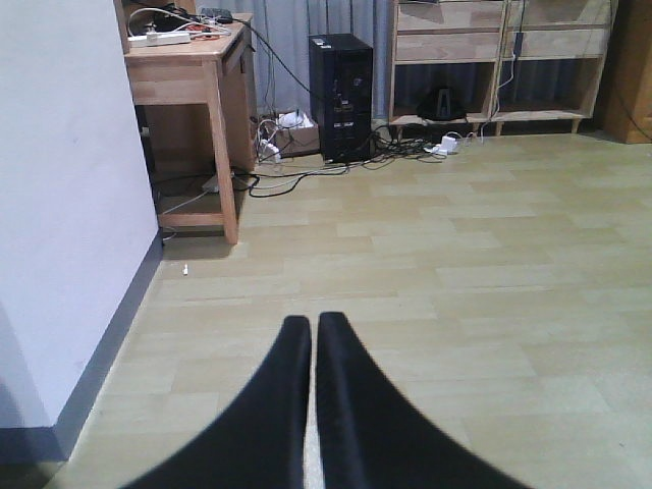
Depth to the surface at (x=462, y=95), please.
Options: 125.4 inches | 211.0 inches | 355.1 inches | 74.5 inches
125.4 inches
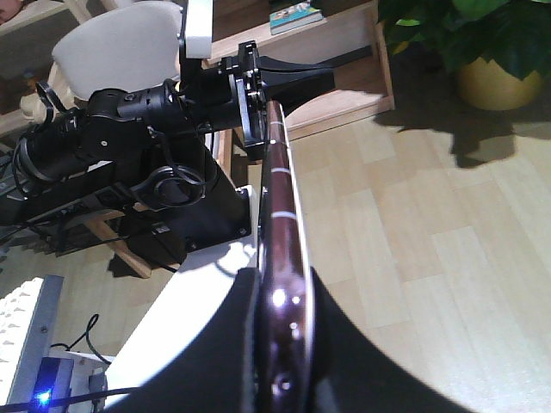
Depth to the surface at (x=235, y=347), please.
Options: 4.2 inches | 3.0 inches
3.0 inches
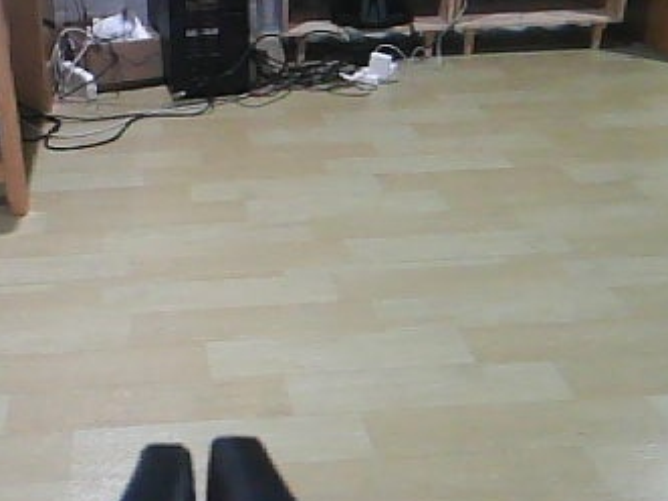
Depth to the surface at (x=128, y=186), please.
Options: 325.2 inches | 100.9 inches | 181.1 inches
100.9 inches
